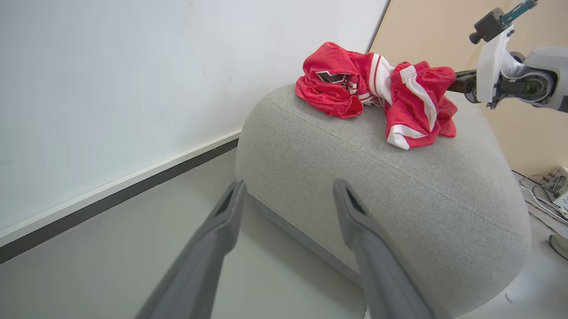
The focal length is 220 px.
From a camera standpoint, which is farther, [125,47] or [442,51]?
[442,51]

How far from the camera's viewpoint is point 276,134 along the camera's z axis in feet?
1.364

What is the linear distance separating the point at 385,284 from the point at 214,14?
0.601 meters

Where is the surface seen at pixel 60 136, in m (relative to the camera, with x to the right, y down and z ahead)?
(-0.394, -0.058, 0.361)

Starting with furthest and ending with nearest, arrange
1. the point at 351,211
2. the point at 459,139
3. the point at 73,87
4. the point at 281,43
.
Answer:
the point at 281,43 → the point at 459,139 → the point at 73,87 → the point at 351,211

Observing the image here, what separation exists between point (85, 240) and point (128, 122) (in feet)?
0.891

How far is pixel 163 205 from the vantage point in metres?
0.563

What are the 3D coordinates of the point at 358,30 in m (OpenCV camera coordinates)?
(0.419, -0.782, 1.192)

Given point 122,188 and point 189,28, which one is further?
point 122,188

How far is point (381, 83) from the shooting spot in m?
0.379

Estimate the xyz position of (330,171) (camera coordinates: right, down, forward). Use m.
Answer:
(0.082, 0.004, 0.377)

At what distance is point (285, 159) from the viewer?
416 millimetres

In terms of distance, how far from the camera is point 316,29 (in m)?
0.838

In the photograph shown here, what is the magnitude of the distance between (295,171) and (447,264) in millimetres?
286

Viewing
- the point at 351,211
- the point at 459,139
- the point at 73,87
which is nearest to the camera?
the point at 351,211

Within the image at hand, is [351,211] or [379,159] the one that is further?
[379,159]

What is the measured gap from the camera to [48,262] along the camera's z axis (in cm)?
39.5

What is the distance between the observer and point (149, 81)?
17.51 inches

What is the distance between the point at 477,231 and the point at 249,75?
67.4 cm

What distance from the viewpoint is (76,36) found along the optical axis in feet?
1.024

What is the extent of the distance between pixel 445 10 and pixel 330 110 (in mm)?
1348

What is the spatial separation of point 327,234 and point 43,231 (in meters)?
0.573

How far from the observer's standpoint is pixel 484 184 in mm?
334
